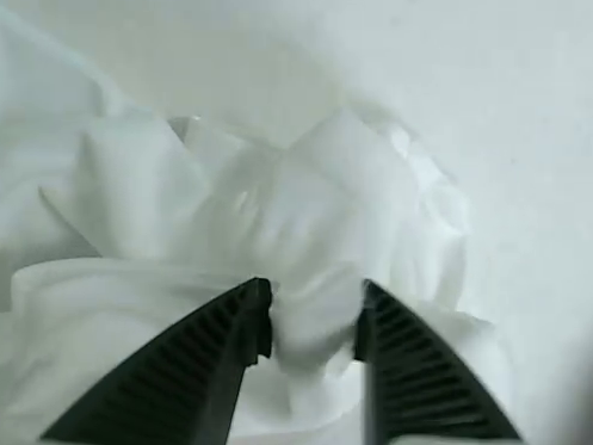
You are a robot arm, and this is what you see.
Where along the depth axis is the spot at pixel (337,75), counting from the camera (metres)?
About 0.167 metres from the camera.
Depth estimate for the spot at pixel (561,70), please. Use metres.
Roughly 0.170 metres.
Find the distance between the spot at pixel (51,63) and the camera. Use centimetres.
16.3 centimetres or so.
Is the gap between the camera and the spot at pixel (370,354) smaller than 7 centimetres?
No.
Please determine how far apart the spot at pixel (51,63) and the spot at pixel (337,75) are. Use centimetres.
approx 8.6 centimetres
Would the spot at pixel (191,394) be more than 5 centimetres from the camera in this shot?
Yes.
